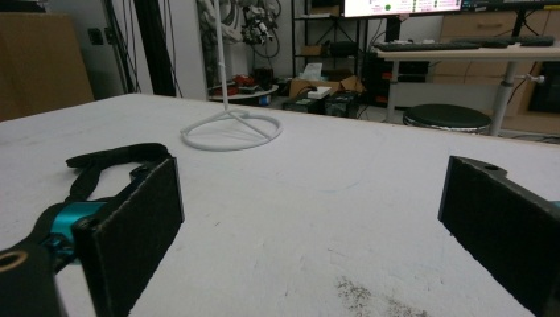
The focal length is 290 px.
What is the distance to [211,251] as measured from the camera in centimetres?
18.8

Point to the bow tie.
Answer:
(112, 159)

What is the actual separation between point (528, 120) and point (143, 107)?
2432 mm

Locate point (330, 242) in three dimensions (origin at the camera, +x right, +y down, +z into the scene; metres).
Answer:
(0.034, 0.057, 0.193)

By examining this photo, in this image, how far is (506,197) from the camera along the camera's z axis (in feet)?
0.232

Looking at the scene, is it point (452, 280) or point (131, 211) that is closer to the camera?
point (131, 211)

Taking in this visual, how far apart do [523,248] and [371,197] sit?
174mm

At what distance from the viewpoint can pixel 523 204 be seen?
0.066 metres

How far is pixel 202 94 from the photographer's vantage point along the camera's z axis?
2370 mm

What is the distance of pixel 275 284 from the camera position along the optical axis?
0.163m

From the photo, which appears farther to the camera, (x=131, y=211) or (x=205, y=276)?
(x=205, y=276)

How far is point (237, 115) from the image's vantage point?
451 millimetres

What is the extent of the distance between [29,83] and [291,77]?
2387 mm

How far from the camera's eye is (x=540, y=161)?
28.6 centimetres

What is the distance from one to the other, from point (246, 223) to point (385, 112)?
2496 millimetres

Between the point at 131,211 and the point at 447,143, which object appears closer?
the point at 131,211

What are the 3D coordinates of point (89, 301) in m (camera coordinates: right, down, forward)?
(-0.104, 0.079, 0.156)

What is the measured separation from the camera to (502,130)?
199.5 centimetres
